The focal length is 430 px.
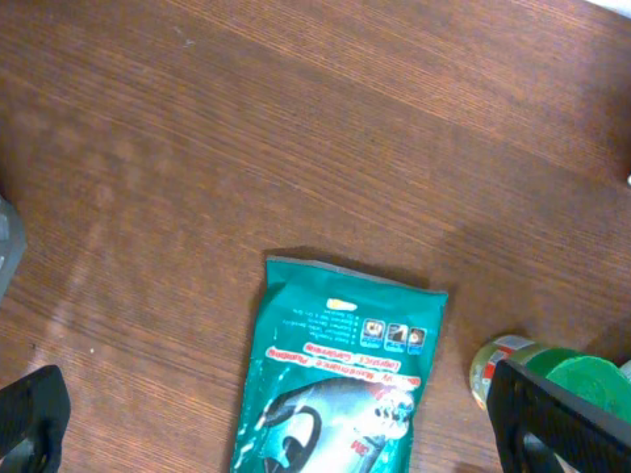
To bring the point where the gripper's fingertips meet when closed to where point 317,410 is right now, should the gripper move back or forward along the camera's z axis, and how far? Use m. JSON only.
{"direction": "forward", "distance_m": 0.218}

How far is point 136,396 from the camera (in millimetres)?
313

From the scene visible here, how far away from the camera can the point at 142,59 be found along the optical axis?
0.337 m

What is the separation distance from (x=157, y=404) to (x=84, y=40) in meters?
0.297

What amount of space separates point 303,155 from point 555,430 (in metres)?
0.293

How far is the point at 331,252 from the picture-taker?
1.125 ft

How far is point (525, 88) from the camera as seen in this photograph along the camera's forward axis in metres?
0.378

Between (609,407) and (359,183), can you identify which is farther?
(359,183)

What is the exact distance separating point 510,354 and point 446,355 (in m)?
0.050

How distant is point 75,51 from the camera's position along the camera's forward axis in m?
0.331

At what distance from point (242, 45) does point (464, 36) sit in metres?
0.190

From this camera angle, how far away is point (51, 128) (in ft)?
1.059

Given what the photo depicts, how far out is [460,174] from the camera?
36.3 centimetres

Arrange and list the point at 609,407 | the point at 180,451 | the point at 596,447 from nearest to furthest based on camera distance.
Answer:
the point at 596,447, the point at 609,407, the point at 180,451

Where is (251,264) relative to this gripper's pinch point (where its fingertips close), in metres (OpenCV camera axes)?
(-0.042, -0.012, 0.239)

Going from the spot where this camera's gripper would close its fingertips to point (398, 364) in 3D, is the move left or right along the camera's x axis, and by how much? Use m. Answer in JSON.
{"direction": "right", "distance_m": 0.069}

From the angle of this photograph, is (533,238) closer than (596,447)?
No

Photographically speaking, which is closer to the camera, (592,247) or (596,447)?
(596,447)

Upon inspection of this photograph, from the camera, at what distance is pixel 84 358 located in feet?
1.020

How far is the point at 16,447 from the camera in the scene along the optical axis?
0.076m

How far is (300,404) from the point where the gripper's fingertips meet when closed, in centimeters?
23.6

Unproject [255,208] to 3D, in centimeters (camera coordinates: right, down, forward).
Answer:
(-4.8, -2.2, 33.8)

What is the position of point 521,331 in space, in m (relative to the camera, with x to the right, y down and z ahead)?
(0.165, 0.077, 0.357)

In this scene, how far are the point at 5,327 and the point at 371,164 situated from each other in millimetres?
313

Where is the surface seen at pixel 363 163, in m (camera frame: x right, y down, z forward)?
(0.038, -0.060, 0.353)

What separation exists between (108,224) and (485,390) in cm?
31.2

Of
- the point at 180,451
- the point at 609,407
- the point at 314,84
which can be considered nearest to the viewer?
the point at 609,407
